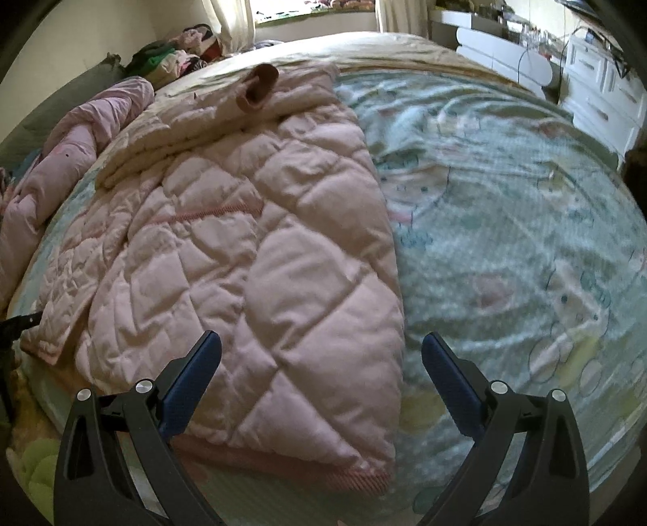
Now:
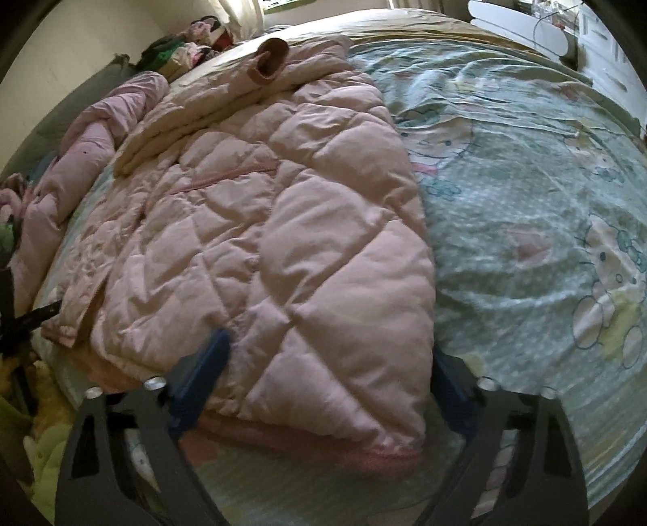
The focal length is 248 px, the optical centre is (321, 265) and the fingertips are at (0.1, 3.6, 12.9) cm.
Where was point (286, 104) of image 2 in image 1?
[271, 137]
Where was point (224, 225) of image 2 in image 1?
[210, 265]
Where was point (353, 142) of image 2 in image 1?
[336, 194]
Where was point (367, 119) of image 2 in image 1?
[350, 166]
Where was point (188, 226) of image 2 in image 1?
[175, 262]
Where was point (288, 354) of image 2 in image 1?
[276, 393]
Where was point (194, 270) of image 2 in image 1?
[182, 308]
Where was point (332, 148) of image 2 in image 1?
[315, 197]
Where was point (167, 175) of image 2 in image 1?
[150, 199]
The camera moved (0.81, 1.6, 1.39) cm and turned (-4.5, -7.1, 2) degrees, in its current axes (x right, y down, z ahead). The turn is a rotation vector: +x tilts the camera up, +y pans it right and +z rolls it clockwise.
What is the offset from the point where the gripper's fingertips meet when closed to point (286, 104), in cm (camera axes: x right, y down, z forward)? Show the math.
In image 1: (271, 137)
Lens distortion: too large to triangulate
Estimated depth ≈ 23.3 cm
Right of the camera ≈ -4.0 cm
Down from the camera ≈ -18.0 cm
From the fingertips = (right, down, depth) - fingertips = (-4.0, -18.0, 23.3) - (0.1, 3.6, 12.9) = (-4.1, -21.6, 10.4) cm
Between the fingers? no
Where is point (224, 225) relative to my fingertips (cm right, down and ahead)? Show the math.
In image 1: (210, 265)
Lens distortion: too large to triangulate
Estimated depth ≈ 15.4 cm
Right of the camera ≈ -6.4 cm
Down from the camera ≈ -2.7 cm
From the fingertips = (right, down, depth) - fingertips = (-6.4, -2.7, 15.4) - (0.1, 3.6, 12.9) = (-6.5, -6.3, 2.5) cm
Between the fingers? no
